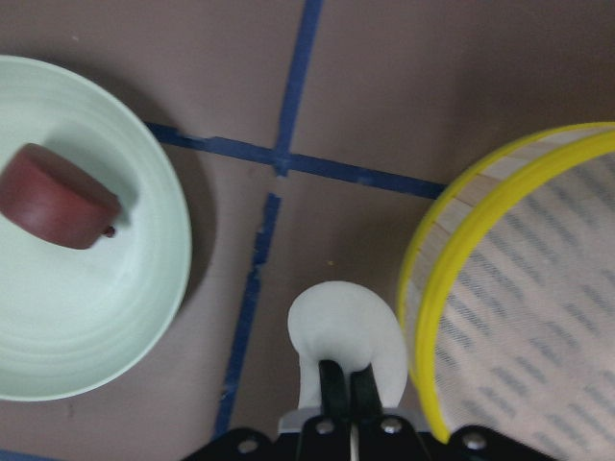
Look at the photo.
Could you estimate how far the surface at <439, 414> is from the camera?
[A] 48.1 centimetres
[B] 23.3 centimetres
B

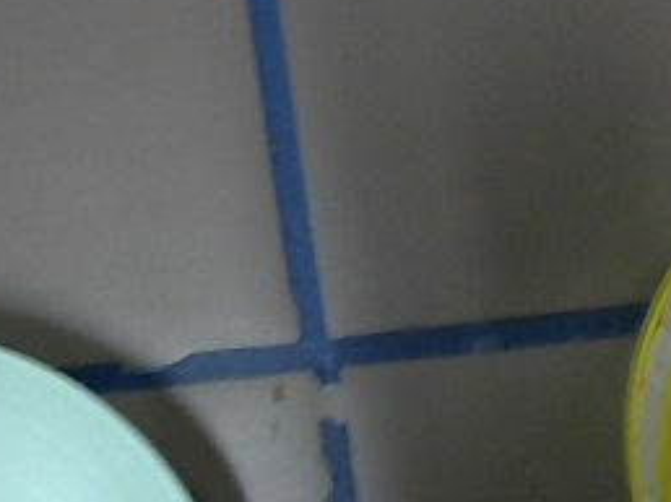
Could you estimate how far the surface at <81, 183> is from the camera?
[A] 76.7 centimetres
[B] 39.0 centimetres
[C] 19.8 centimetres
B

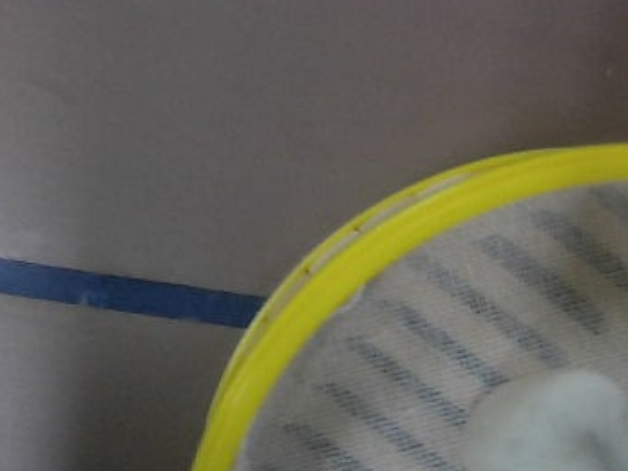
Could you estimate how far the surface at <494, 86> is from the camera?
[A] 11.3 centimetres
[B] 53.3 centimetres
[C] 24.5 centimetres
C

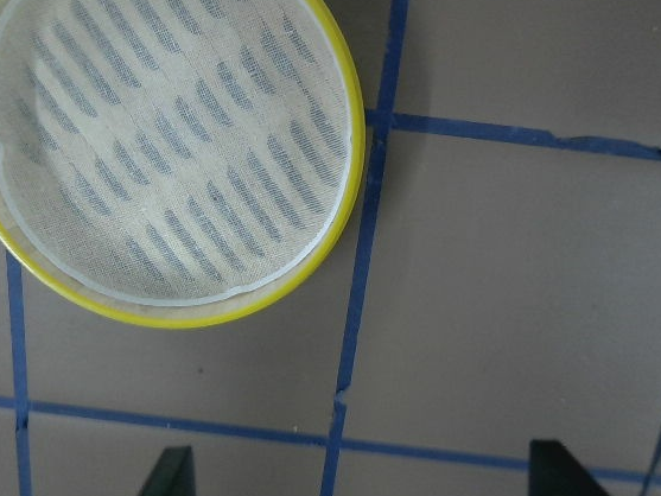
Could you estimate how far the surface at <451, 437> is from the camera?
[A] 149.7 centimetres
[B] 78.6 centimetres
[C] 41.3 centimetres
C

